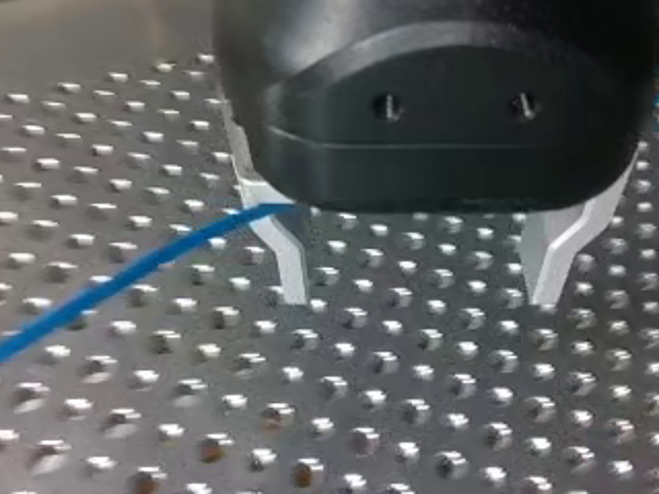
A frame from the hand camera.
- Say whether the spot at (474, 87) is located less than 20cm from the camera that shot this.
- yes
- So how far away from us is the spot at (596, 404) in this picture?
- around 21.3cm
- Find the real distance, not the image one, between the spot at (307, 420) and the spot at (241, 466).
- around 2.4cm
- The spot at (21, 241) is it farther from camera than the spot at (241, 466)?
- yes
- If I drew a straight line from the spot at (474, 87) to the spot at (21, 241), how long would it be?
- around 19.4cm
- distance camera the spot at (307, 420)
- around 19.7cm
